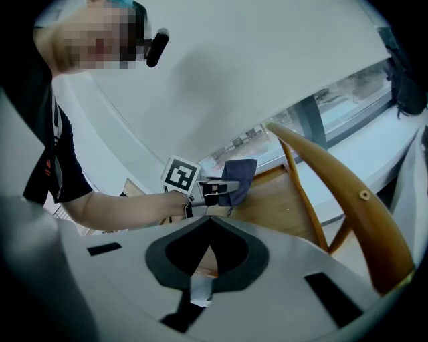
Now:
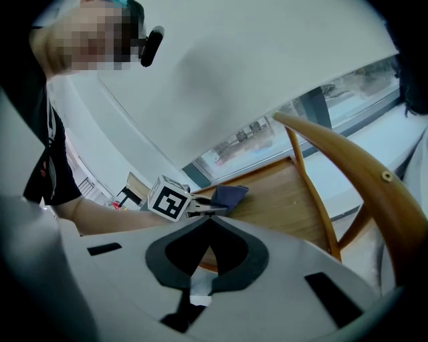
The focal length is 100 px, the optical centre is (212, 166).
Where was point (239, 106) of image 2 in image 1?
[234, 114]
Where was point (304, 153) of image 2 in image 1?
[297, 160]
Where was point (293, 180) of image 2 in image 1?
[286, 188]
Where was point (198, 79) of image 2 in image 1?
[195, 88]
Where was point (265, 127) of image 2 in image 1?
[260, 132]
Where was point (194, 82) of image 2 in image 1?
[191, 90]
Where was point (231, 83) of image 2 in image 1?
[227, 92]
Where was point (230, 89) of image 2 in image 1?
[226, 97]
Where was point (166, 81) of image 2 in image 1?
[163, 88]
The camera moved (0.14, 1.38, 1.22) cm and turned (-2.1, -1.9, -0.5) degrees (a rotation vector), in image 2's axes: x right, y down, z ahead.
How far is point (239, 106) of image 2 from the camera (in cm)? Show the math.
Same point in image 1: (234, 114)
Lens distortion: too large to triangulate
Depth by eye ≈ 38.0 cm
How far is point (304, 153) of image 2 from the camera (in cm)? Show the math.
Same point in image 1: (297, 160)
Lens distortion: too large to triangulate
Depth by eye ≈ 47.9 cm
